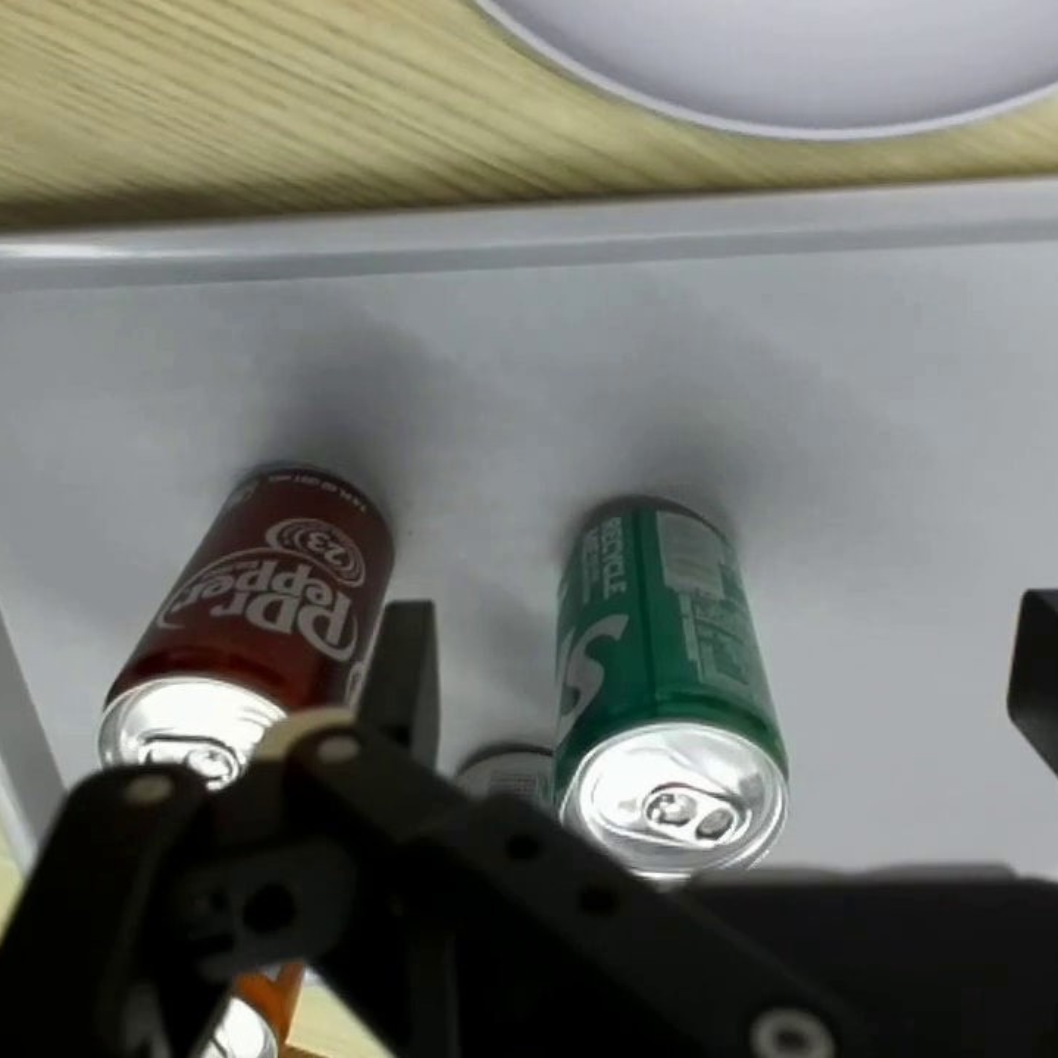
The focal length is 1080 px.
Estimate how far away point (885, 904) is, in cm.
9.5
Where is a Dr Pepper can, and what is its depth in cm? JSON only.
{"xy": [274, 595], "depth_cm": 27.1}
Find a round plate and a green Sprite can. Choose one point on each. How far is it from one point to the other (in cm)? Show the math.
Round plate: at (853, 65), depth ≈ 26.4 cm
Green Sprite can: at (669, 632), depth ≈ 26.3 cm
Gap across the image ≈ 14.6 cm
Depth gap = 26.4 − 26.3 = 0.1 cm
Straight-line distance = √(gap across the image² + depth gap²) = √(14.6² + 0.1²) = 14.6 cm
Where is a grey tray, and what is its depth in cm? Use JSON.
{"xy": [898, 241], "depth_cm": 28.2}
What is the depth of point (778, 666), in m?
0.358
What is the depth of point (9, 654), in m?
0.379
